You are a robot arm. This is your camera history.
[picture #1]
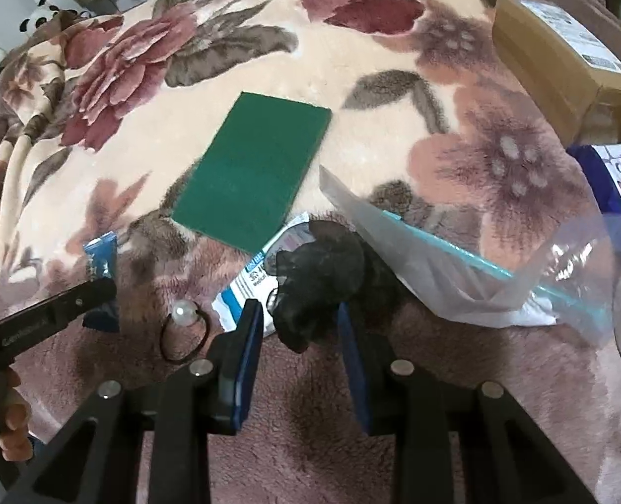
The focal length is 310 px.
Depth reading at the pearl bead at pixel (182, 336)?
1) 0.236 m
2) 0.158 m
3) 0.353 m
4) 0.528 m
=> 1)
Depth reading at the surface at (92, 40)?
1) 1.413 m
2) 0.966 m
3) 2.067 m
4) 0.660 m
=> 4)
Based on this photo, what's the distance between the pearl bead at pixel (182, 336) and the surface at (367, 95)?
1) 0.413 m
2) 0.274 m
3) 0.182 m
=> 2)
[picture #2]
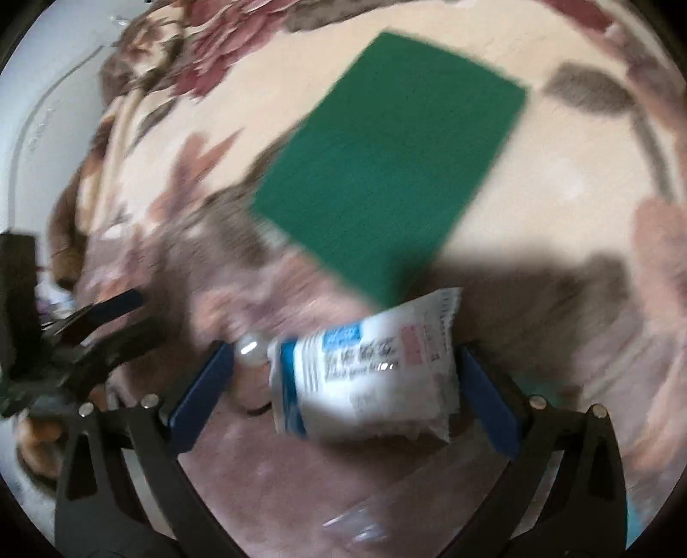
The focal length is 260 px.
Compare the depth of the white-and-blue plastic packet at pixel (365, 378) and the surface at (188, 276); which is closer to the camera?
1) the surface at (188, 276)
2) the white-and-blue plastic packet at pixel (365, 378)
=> 2)
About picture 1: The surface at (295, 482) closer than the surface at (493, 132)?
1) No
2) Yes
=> 2)
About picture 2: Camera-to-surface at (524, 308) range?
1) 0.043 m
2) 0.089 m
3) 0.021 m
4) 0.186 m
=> 2)
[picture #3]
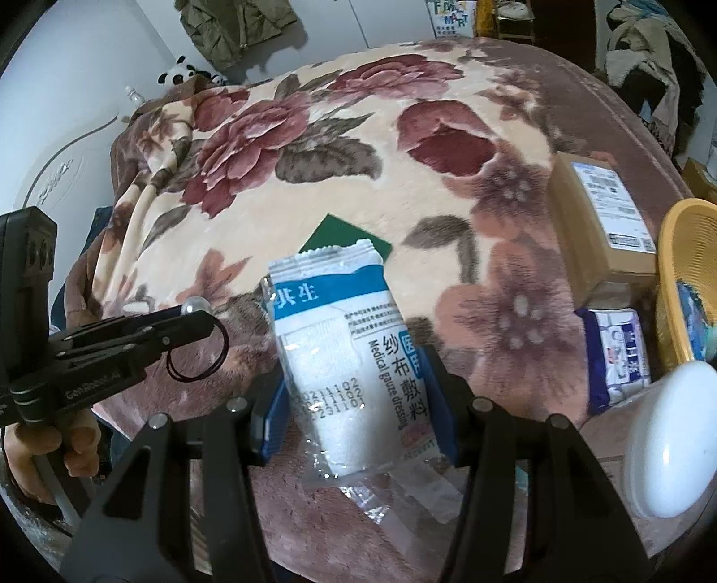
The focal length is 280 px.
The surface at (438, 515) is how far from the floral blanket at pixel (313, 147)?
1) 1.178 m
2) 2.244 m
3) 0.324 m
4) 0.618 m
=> 4)
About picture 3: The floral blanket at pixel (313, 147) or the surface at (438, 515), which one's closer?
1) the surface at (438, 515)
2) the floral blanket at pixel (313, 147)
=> 1)
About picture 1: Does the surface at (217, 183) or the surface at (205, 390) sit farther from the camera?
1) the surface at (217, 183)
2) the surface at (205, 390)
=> 1)
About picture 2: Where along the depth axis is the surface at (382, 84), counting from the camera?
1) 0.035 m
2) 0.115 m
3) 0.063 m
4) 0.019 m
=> 2)
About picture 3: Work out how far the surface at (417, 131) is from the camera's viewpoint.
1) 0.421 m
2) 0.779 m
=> 1)
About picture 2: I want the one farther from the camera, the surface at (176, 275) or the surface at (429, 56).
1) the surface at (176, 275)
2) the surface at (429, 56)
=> 1)
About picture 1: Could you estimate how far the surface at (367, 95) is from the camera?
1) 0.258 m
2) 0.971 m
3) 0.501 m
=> 1)
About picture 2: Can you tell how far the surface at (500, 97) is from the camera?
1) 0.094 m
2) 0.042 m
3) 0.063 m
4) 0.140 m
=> 1)
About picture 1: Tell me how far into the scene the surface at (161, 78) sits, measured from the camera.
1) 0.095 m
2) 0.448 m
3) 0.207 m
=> 2)
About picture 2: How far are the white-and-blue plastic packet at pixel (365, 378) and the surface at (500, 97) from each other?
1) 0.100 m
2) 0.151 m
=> 2)
